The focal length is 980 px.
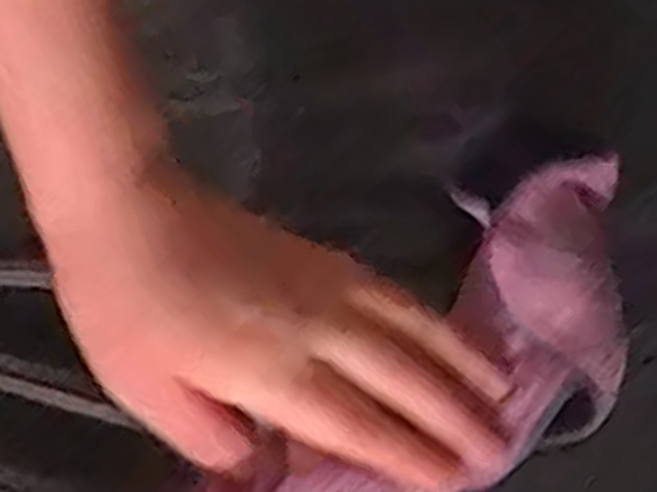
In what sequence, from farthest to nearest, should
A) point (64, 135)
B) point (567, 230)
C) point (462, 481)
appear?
point (567, 230) > point (462, 481) > point (64, 135)

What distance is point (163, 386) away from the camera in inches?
12.19

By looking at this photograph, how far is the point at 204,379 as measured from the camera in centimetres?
30.6

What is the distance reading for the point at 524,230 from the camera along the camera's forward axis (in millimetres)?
355

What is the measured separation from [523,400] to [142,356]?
13.4cm

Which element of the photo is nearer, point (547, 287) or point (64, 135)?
point (64, 135)

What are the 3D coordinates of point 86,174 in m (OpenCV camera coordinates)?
(-0.075, -0.022, 0.305)

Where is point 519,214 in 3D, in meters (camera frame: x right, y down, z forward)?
(0.072, -0.012, 0.369)

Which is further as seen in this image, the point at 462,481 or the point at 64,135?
the point at 462,481

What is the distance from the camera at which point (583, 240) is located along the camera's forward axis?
367 mm

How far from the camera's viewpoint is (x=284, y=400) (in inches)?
12.21

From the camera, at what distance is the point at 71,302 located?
0.314 m

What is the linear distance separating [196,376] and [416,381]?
0.075 m

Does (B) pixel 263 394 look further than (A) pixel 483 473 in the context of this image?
No

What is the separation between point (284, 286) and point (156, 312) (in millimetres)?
43

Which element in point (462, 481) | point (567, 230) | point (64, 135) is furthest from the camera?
point (567, 230)

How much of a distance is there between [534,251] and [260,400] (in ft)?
0.369

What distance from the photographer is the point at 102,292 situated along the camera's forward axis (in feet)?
1.016

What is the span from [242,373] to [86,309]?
5.5 cm

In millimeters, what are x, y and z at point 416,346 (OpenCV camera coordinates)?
(30, 34, 333)

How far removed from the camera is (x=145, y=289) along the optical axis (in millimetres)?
306

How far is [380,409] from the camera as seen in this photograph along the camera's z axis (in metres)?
0.322

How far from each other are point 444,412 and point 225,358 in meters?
0.080
